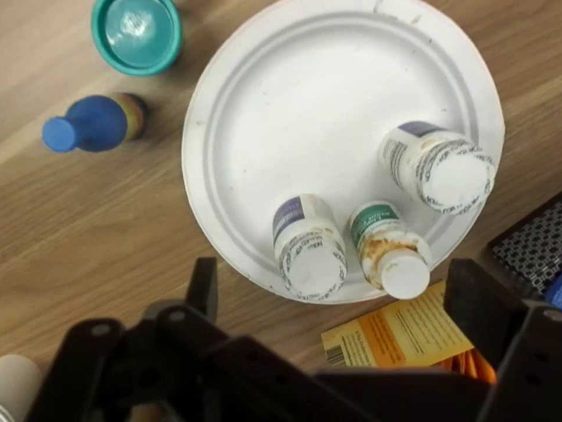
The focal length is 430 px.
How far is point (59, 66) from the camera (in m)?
0.300
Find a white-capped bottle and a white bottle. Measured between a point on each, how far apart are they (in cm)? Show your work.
White-capped bottle: at (394, 255), depth ≈ 24.7 cm
White bottle: at (441, 167), depth ≈ 23.4 cm
Gap in the image plane ≈ 5.4 cm
Depth gap = 24.7 - 23.4 = 1.3 cm
Total distance = sqrt(gap in the image plane^2 + depth gap^2) = sqrt(5.4^2 + 1.3^2) = 5.6 cm
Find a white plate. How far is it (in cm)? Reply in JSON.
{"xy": [332, 69], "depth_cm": 29.5}
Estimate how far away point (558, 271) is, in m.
0.274
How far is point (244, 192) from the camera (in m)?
0.325
